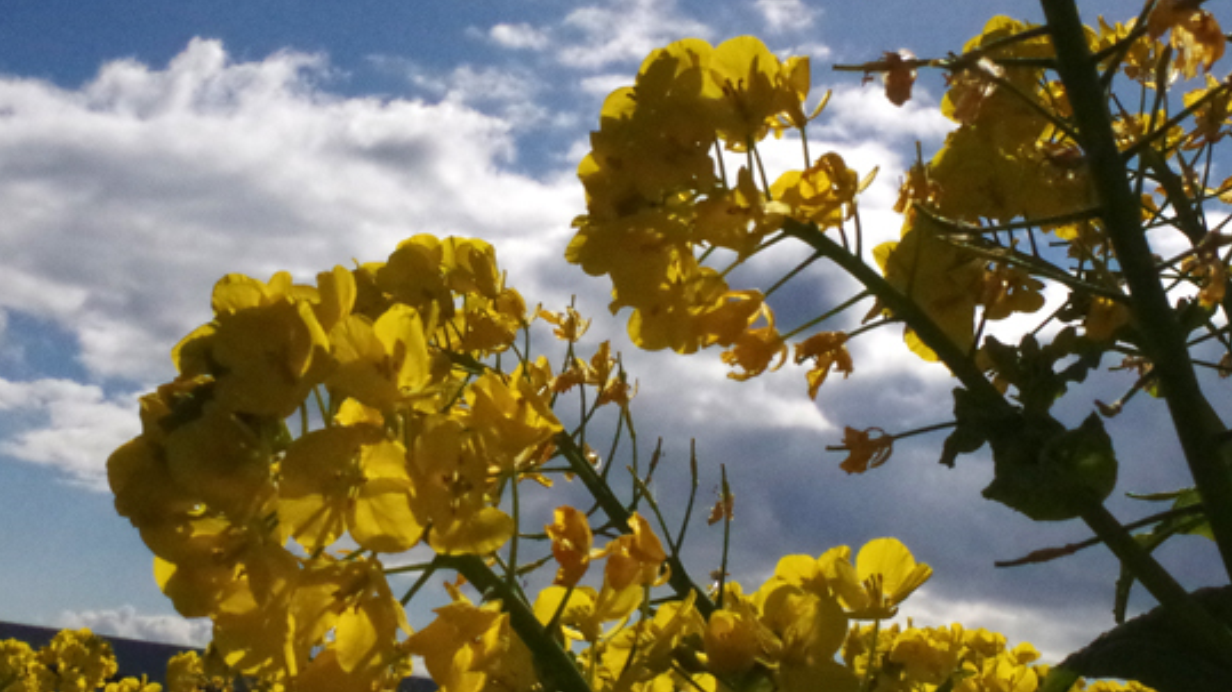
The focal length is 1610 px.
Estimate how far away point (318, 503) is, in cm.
29.9
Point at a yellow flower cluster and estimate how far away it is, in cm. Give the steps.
Position in the image: (332, 460)
Endpoints: (213, 642), (478, 245)
Size in pixels = √((478 - 213)² + (642 - 245)²) = 477 px
Real size ≈ 9.2 cm
Depth = focal length · real size / size in pixels = 1610 · 9.2 / 477 = 31.1 cm
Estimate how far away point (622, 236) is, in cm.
36.6
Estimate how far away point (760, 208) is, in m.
0.349
